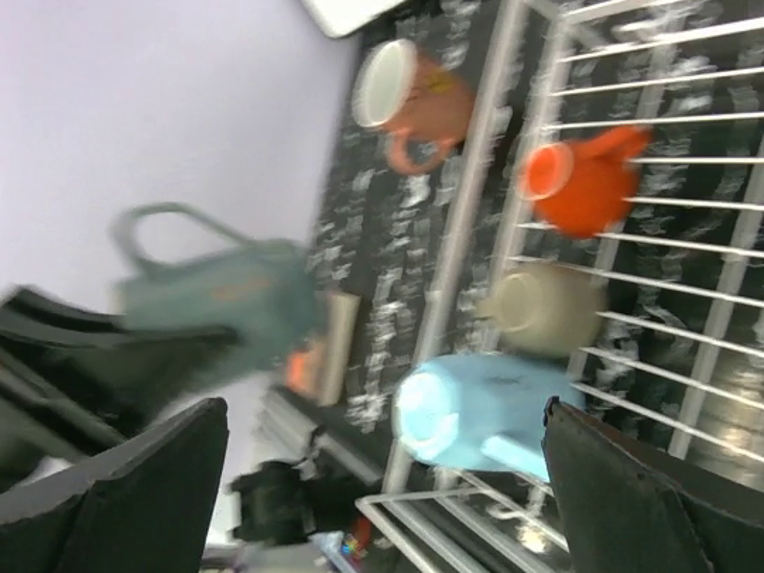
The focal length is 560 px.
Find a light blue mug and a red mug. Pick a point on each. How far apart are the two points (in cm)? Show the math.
Light blue mug: at (465, 409), depth ~ 32.9 cm
Red mug: at (582, 184), depth ~ 35.1 cm
Gap across the image ~ 16.1 cm
Depth gap = 35.1 - 32.9 = 2.2 cm
Distance = sqrt(gap across the image**2 + depth gap**2) = sqrt(16.1**2 + 2.2**2) = 16.2 cm
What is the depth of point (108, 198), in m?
0.71
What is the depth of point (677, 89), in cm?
39.7
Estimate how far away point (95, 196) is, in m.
0.70
